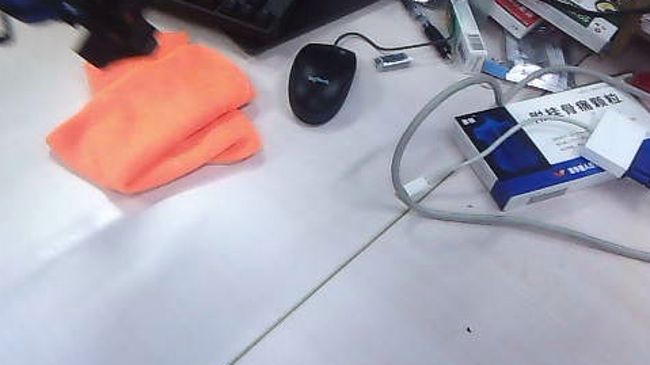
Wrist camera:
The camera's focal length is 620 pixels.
The estimated depth of the black mouse from the camera is 60.0 cm.
The physical width of the black mouse comes out to 5.8 cm.
